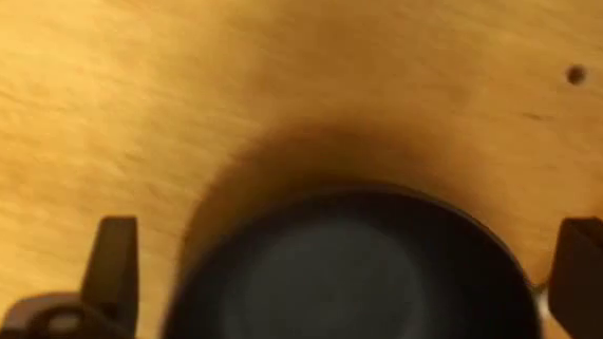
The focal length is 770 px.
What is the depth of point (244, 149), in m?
0.386
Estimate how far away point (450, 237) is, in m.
0.362
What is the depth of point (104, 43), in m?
0.373
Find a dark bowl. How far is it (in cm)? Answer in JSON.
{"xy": [354, 307], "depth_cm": 40.4}
